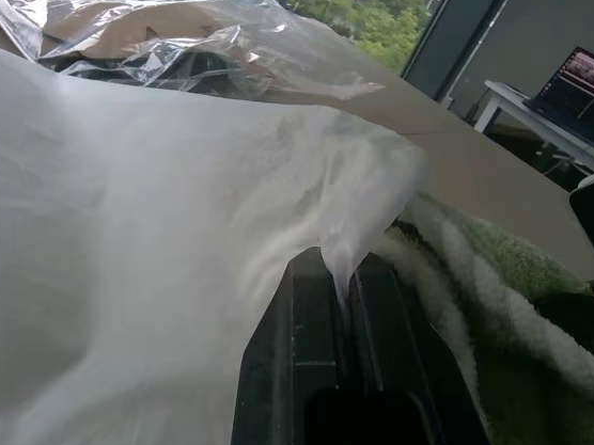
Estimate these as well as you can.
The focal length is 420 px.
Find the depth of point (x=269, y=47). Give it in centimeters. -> It's roughly 41.3 centimeters from the lens.
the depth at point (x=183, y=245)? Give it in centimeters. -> Estimated at 11.0 centimeters.
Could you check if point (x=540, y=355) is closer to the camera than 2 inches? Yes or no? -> No.
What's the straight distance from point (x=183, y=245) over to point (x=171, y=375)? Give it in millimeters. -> approx 39 millimeters
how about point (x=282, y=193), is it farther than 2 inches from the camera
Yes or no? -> Yes.
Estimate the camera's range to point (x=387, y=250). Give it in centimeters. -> About 8.5 centimeters.
